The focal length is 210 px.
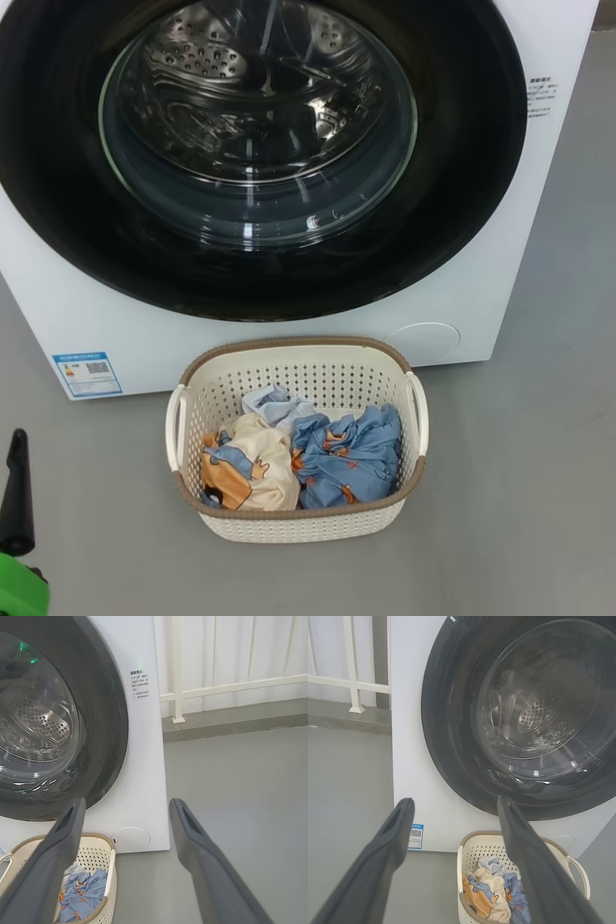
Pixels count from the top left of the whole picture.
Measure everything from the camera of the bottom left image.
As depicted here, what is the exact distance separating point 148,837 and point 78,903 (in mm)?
227

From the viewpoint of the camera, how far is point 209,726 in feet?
3.90

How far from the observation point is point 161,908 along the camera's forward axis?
502 mm

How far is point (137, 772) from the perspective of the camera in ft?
1.51

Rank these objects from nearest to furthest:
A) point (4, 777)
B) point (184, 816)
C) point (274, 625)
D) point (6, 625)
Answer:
point (184, 816) < point (6, 625) < point (4, 777) < point (274, 625)

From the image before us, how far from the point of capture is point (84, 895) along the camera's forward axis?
46.5 centimetres

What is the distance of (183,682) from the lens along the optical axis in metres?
1.21

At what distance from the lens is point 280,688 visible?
1340mm

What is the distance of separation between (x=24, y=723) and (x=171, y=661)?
0.93m

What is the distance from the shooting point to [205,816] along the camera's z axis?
74.1 centimetres

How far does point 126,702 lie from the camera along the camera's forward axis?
38.0cm

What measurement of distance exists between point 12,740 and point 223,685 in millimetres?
1102

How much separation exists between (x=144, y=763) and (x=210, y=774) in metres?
0.55

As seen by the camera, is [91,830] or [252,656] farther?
[252,656]

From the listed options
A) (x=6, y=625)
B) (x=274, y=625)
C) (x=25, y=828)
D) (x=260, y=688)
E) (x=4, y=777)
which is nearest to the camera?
(x=6, y=625)

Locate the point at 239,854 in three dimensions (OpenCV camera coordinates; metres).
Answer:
(0.223, 0.226, 0.610)

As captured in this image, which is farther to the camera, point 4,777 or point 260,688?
point 260,688

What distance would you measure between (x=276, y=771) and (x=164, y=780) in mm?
621

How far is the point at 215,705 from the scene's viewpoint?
1356mm

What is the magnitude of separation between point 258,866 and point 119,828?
0.36m

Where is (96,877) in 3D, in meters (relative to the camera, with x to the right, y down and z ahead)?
(-0.133, 0.249, 0.486)

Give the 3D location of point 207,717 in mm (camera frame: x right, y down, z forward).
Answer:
(297, -295, 1274)

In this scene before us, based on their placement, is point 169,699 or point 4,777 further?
point 169,699
